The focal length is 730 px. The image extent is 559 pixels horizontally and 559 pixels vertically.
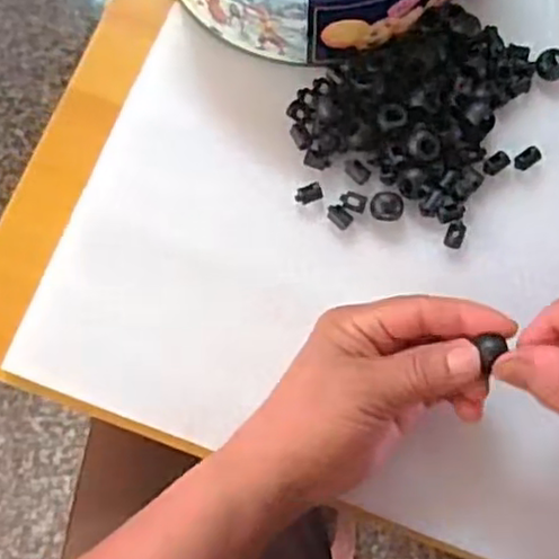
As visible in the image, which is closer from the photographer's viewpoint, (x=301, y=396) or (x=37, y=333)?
(x=301, y=396)

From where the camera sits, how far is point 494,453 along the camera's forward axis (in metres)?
0.376

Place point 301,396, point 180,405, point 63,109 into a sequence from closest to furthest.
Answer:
point 301,396 < point 180,405 < point 63,109

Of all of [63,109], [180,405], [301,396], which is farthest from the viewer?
[63,109]

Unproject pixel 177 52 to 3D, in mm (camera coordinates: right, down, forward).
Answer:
(-59, -131, 427)

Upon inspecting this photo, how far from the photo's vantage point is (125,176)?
405 millimetres

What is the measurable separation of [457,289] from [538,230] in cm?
5.7

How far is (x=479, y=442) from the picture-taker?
1.236ft

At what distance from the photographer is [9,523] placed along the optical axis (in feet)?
2.811

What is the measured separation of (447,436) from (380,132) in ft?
0.542

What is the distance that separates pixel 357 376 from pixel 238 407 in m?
0.082

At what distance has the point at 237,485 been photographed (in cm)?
32.6

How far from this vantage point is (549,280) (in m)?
0.387

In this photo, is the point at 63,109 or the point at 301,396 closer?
the point at 301,396

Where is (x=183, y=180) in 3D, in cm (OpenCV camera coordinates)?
(-5.2, -5.4, 40.3)

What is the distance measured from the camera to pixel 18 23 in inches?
40.08

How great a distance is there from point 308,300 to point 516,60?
0.595 feet

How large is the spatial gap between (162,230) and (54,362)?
0.088m

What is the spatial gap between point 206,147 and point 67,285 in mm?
106

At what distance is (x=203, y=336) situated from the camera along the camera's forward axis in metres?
0.388

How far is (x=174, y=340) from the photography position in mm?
388

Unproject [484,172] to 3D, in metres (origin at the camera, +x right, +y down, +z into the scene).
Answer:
(0.113, -0.059, 0.401)
